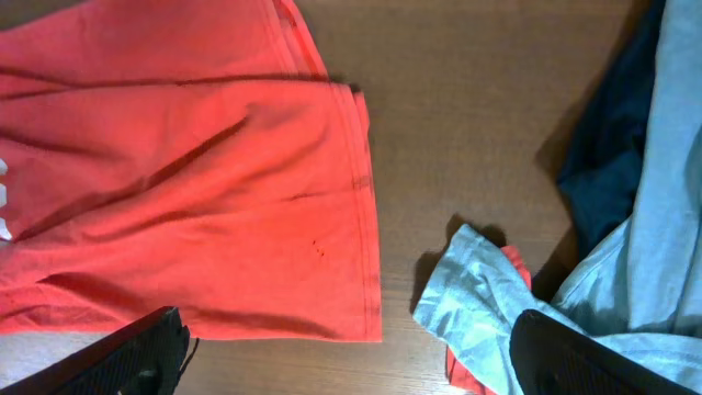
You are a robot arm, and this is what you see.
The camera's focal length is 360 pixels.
Is the orange-red fabric near (187, 157) within a radius of 23 in around the gripper fingertips?
Yep.

You're trying to reach the light blue garment near (627, 301). Move left or right?
Right.

Compute the distance along the gripper's forward axis from the finger tips to the light blue garment near (627, 301). Round it.
6 in.

